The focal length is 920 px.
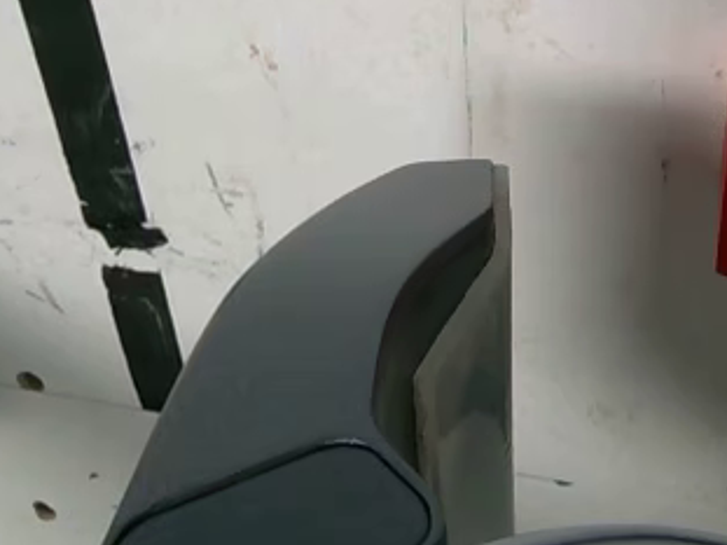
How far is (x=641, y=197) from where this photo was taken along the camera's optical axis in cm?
20.1

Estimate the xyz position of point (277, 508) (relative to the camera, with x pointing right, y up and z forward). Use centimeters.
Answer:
(-0.7, -1.9, 7.3)

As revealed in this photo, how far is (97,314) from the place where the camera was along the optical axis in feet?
0.934

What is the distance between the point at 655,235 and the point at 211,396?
0.146m

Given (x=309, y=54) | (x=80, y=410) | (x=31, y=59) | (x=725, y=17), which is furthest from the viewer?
(x=80, y=410)

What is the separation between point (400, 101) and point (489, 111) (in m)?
0.021

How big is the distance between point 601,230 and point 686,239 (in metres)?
0.019

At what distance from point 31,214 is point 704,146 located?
0.605 ft

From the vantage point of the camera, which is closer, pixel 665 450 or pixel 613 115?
pixel 613 115

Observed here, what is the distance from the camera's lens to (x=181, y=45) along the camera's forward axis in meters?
0.221

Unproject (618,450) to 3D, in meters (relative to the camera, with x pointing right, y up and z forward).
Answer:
(0.071, -0.049, 0.246)

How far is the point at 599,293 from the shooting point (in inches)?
8.64

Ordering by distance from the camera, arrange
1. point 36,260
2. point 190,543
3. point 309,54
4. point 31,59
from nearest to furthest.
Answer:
point 190,543 < point 309,54 < point 31,59 < point 36,260

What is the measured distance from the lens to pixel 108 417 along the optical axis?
312 mm

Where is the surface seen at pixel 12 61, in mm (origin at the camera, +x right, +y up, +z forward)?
(-87, 53, 241)

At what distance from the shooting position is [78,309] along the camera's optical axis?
286mm

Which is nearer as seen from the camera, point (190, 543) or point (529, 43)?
point (190, 543)

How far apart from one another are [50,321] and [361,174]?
12.4 cm

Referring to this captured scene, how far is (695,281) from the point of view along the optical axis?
0.684ft

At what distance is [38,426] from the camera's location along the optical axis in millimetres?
327

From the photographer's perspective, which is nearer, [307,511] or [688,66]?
[307,511]

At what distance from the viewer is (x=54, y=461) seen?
1.101 feet

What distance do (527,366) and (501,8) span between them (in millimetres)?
96
